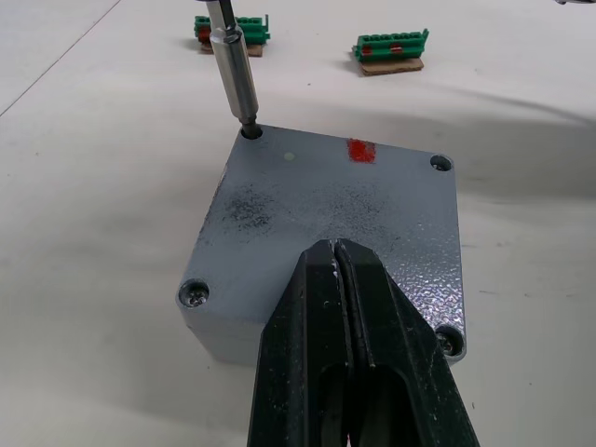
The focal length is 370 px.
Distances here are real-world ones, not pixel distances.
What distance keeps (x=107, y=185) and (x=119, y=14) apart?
0.160m

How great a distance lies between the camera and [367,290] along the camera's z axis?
0.241ft

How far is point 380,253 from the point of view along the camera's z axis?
10.2 centimetres

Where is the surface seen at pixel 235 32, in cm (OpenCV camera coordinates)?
(-1.7, -5.3, 10.1)

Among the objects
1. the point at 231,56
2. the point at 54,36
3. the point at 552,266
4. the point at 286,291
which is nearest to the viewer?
the point at 286,291

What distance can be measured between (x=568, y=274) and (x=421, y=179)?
0.096 meters

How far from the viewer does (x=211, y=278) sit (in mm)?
94

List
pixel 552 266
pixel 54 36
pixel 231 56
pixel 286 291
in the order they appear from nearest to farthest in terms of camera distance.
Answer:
pixel 286 291
pixel 231 56
pixel 552 266
pixel 54 36

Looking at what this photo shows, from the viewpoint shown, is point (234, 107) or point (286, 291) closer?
point (286, 291)

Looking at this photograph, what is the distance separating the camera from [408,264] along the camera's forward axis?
0.331 feet

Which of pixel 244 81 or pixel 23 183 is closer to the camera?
pixel 244 81

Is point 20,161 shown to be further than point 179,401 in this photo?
Yes

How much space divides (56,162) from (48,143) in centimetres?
1.6

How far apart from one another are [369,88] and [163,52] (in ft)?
0.442

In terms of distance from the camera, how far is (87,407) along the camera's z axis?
0.122 meters

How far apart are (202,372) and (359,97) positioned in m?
0.174

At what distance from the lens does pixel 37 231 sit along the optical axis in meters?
0.160

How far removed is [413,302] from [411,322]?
0.086ft

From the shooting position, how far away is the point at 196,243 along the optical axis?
0.100 metres

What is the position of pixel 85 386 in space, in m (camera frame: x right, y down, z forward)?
(-0.074, 0.057, 0.126)

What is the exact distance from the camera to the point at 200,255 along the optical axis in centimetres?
9.8

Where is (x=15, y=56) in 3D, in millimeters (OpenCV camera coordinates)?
(-179, -106, 229)

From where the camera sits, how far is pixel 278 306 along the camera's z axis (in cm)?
7.6
